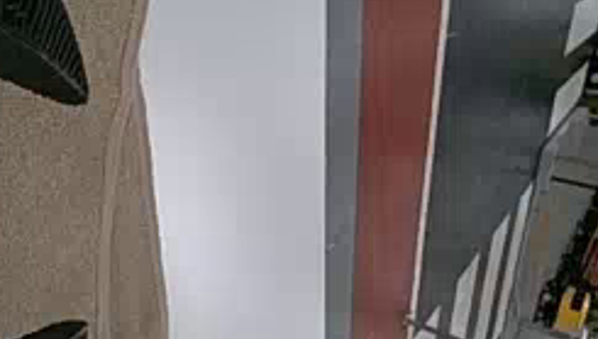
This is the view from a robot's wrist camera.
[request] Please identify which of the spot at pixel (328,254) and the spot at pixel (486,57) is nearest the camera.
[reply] spot at pixel (328,254)
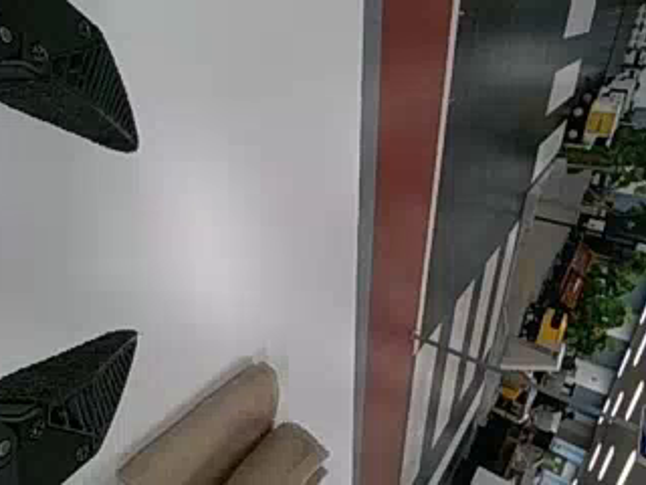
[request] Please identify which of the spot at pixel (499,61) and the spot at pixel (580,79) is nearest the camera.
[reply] spot at pixel (499,61)
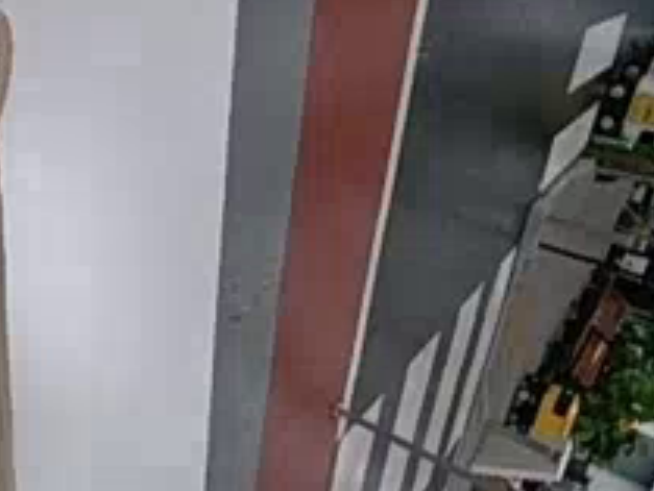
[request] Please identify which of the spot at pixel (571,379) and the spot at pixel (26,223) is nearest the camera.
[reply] spot at pixel (26,223)
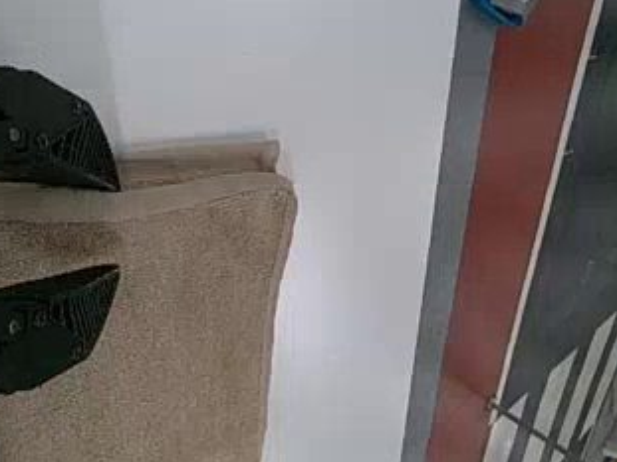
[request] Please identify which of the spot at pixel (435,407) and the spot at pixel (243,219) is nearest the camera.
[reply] spot at pixel (243,219)
